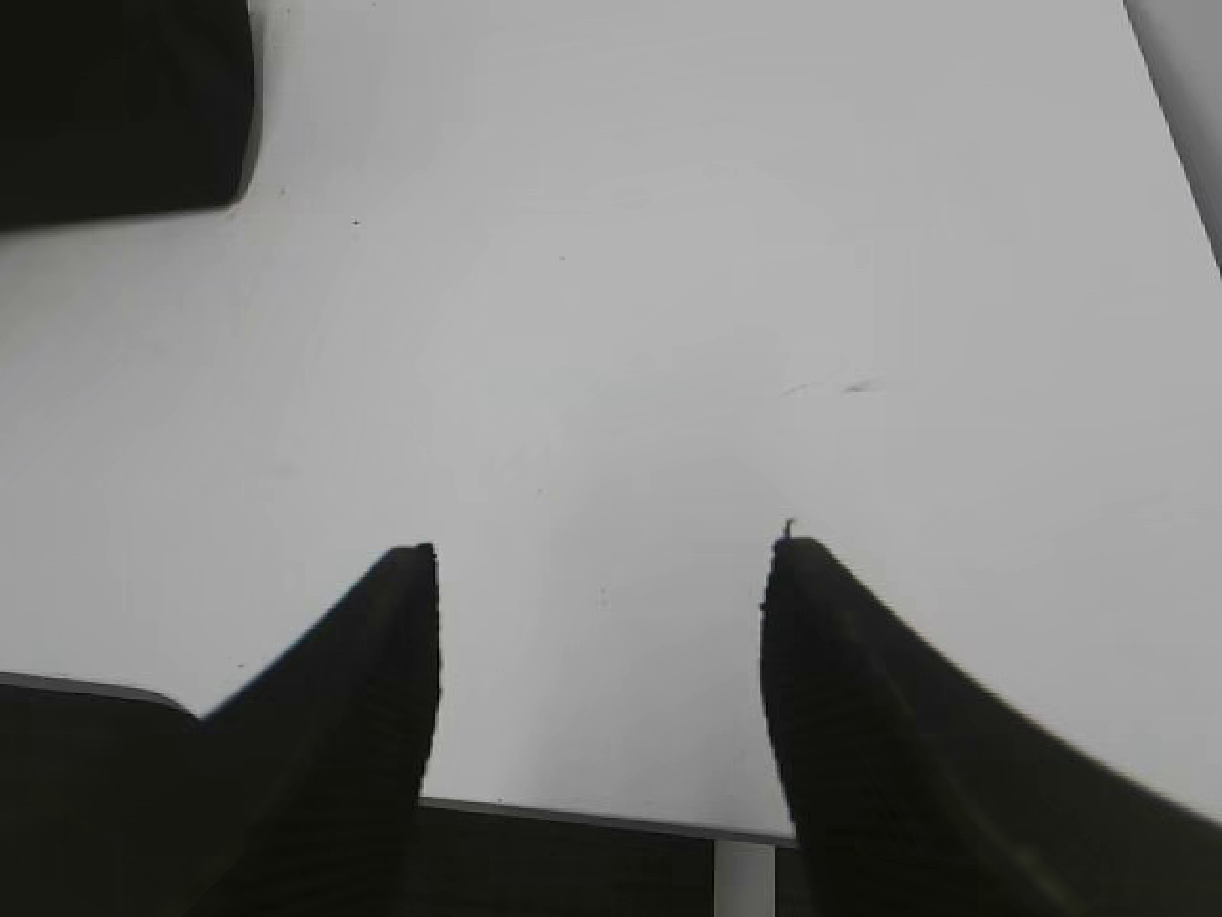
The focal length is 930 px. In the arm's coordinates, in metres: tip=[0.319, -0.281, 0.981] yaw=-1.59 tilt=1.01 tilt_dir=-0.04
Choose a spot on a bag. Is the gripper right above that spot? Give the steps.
Bag: pixel (115, 96)
Spot straight below the gripper: (574, 865)
Error right in the image ≈ -0.190 m
Error up in the image ≈ 0.281 m
Image right, in the arm's axes = (cos(yaw), sin(yaw)) = (cos(-1.59), sin(-1.59)) = (-0.019, -1.000)
Image up, in the arm's axes = (-sin(yaw), cos(yaw)) = (1.000, -0.019)
Move = error right × image right + error up × image up = -0.190 × (-0.019, -1.000) + 0.281 × (1.000, -0.019) = (0.285, 0.185) m
Target = tip + move = (0.319, -0.281) + (0.285, 0.185) = (0.604, -0.096) m
Distance to move = √(0.285² + 0.185²) = 0.340 m
Lined up (within 0.02 m)? 0.340 ≥ 0.02, so no
